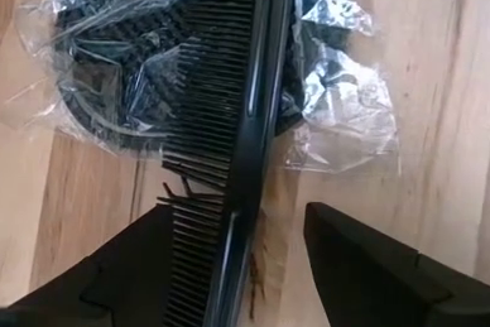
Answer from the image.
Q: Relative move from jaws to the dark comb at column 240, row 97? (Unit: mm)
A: 2 millimeters to the left, 30 millimeters up and 10 millimeters forward.
